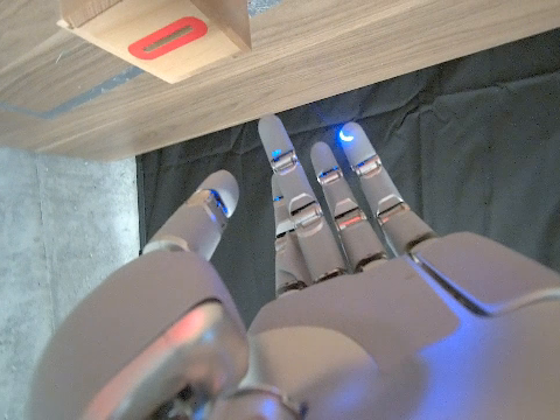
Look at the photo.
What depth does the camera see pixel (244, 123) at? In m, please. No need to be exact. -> It's roughly 0.62 meters from the lens.
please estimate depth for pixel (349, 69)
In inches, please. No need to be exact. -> I'd estimate 17 inches.
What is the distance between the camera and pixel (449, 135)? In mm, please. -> Looks like 454 millimeters.
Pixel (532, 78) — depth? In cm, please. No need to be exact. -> Estimated at 40 centimeters.
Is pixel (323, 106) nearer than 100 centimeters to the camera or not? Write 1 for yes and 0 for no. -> 1
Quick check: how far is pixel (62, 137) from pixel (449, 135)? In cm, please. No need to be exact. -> approx 76 centimeters
